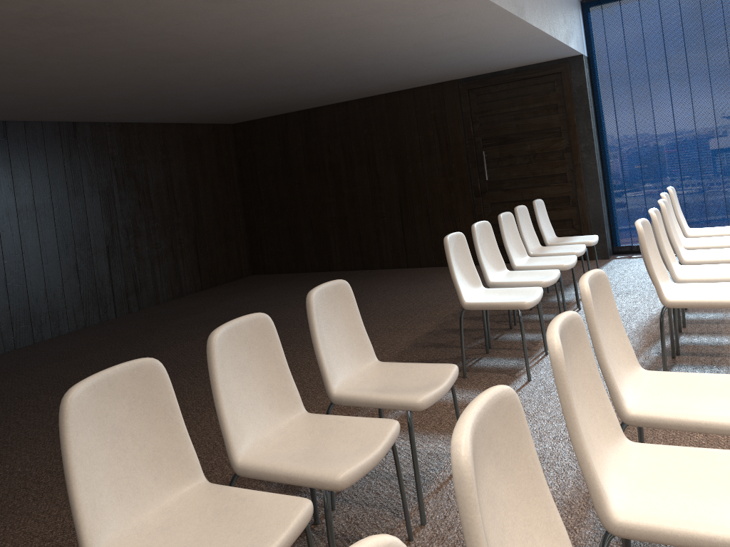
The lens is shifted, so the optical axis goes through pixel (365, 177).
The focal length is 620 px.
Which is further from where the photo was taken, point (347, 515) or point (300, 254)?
point (300, 254)

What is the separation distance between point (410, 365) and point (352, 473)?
0.98 m

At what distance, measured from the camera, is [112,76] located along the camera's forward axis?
17.2 feet

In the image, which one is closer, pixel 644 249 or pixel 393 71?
pixel 644 249

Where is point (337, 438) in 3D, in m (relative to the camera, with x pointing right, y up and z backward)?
(-0.10, -0.92, -2.21)

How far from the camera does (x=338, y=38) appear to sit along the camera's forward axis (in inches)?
193

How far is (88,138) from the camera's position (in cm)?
772

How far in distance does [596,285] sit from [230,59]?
371cm

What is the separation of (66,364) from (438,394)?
4464mm

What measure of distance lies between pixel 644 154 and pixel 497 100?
1868mm

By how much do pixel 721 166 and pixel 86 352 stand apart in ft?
22.9

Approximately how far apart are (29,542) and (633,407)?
251cm

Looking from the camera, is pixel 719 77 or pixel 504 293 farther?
pixel 719 77

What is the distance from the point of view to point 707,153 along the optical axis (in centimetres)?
705

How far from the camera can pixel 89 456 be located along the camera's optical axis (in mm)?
1711

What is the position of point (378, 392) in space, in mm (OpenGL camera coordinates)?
(57, -887, -2576)

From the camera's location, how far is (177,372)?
497 cm

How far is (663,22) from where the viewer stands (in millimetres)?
7162

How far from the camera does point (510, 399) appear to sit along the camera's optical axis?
1309 millimetres

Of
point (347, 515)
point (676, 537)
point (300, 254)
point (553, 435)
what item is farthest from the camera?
point (300, 254)

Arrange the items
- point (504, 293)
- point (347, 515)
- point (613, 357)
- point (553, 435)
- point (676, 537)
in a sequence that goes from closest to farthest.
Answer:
point (676, 537), point (613, 357), point (347, 515), point (553, 435), point (504, 293)

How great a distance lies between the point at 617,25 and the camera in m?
7.43

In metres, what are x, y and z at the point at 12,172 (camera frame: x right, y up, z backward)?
(-3.86, 0.06, -6.84)
